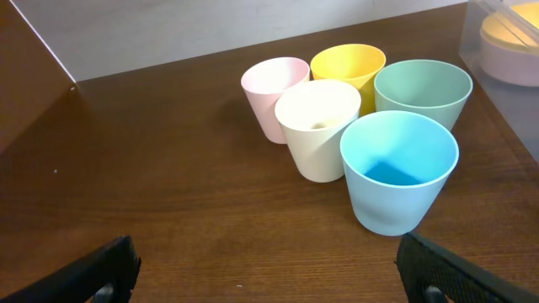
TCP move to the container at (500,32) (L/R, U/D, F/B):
Right by 9.6 inches, then up by 2.4 inches, then forward by 9.6 inches.
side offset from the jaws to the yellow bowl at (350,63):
Right by 3.7 inches.
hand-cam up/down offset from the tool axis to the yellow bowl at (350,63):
Up by 1.0 inches.
